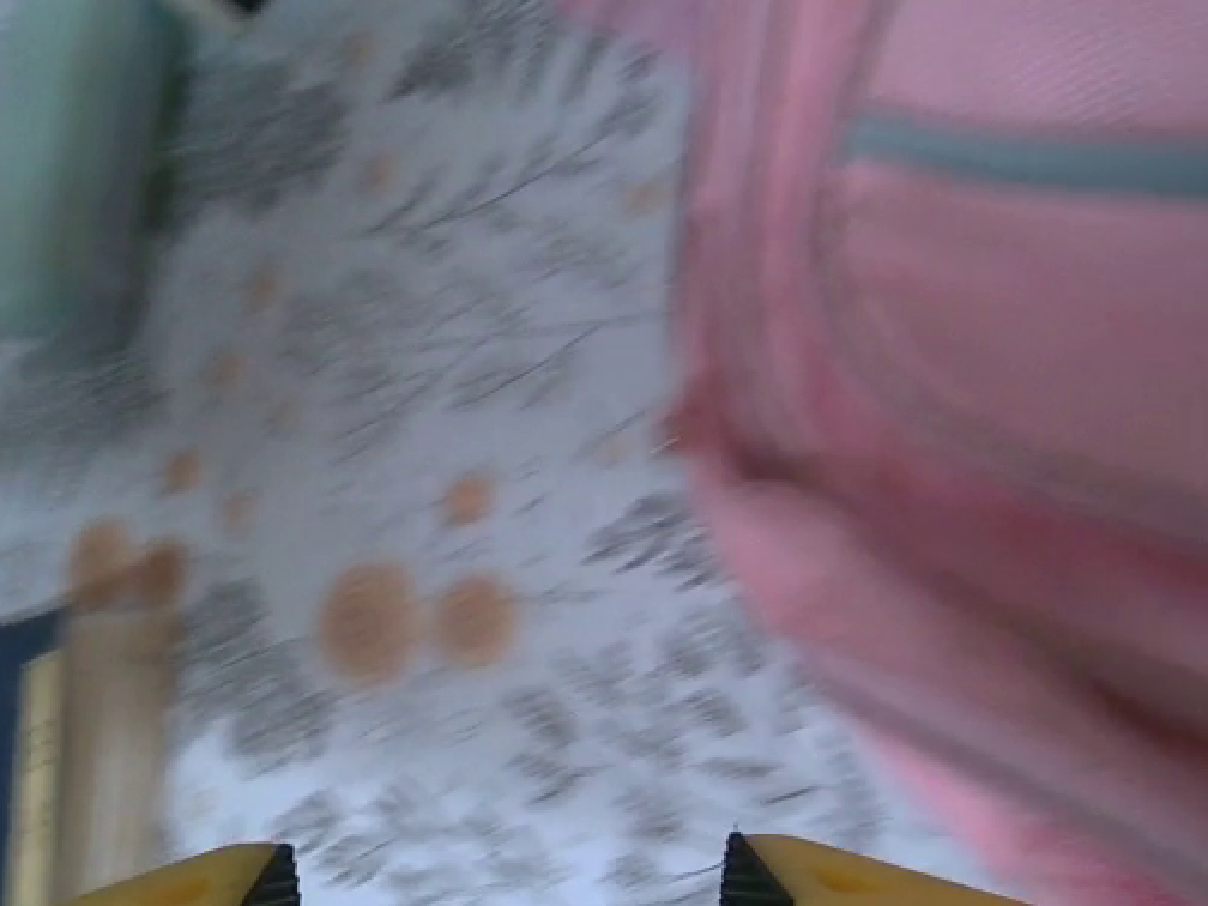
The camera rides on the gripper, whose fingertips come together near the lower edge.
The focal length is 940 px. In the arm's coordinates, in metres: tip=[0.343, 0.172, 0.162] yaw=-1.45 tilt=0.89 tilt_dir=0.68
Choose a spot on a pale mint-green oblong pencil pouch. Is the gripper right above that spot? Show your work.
Pale mint-green oblong pencil pouch: pixel (73, 168)
Spot straight below the gripper: (858, 826)
Error right in the image ≈ -0.259 m
Error up in the image ≈ 0.251 m
Image right, in the arm's axes = (cos(yaw), sin(yaw)) = (cos(-1.45), sin(-1.45)) = (0.121, -0.993)
Image up, in the arm's axes = (-sin(yaw), cos(yaw)) = (0.993, 0.121)
Move = error right × image right + error up × image up = -0.259 × (0.121, -0.993) + 0.251 × (0.993, 0.121) = (0.218, 0.288) m
New position = tip + move = (0.343, 0.172) + (0.218, 0.288) = (0.561, 0.460) m
Length of the move = √(0.218² + 0.288²) = 0.361 m
Lined up (within 0.02 m)? 0.361 ≥ 0.02, so no
